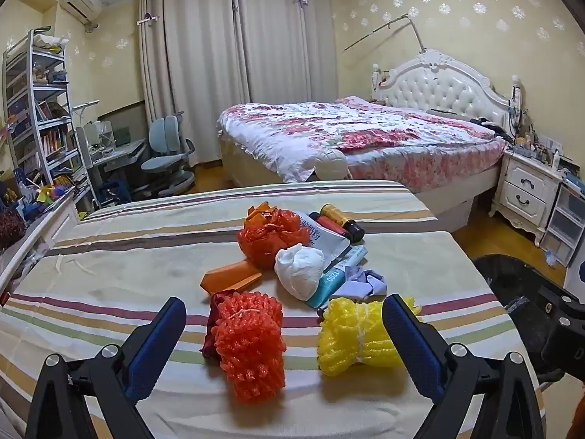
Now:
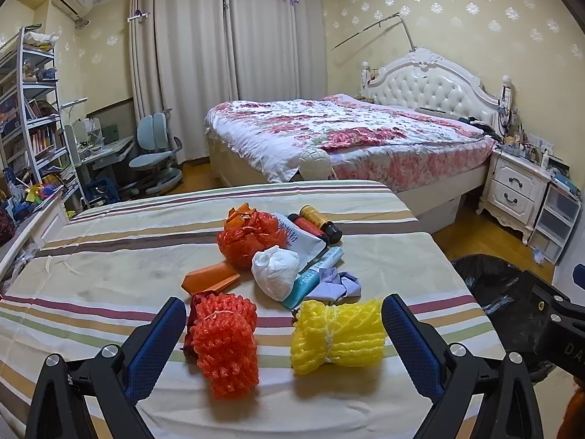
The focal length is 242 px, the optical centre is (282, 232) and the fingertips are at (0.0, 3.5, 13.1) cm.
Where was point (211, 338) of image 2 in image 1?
[237, 338]
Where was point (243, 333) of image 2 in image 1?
[272, 332]
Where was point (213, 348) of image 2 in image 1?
[239, 349]
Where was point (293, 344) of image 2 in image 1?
[322, 344]
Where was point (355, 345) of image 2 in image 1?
[387, 344]
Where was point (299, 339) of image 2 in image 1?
[329, 338]
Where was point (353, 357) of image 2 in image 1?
[385, 357]
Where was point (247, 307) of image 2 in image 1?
[273, 305]
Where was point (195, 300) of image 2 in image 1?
[216, 299]
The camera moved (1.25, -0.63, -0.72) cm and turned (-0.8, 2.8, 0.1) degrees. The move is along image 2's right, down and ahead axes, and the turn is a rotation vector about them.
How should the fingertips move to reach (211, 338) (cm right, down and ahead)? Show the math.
Match in image 1: (237, 338)
Lens distortion: too large to triangulate
Estimated depth ≈ 14.1 cm
Right of the camera ≈ -4.6 cm
Down from the camera ≈ 6.9 cm
Offset = (right, down, depth) − fingertips = (-4.6, 6.9, 14.1) − (0.0, 3.5, 13.1) = (-4.6, 3.4, 1.0) cm
Would the fingertips close on that exact spot? no
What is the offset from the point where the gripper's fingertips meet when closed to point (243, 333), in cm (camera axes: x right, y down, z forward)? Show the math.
Match in image 1: (272, 332)
Lens distortion: too large to triangulate
Estimated depth ≈ 14.5 cm
Right of the camera ≈ -2.6 cm
Down from the camera ≈ 6.5 cm
Offset = (right, down, depth) − fingertips = (-2.6, 6.5, 14.5) − (0.0, 3.5, 13.1) = (-2.6, 3.0, 1.4) cm
Would the fingertips close on that exact spot? no
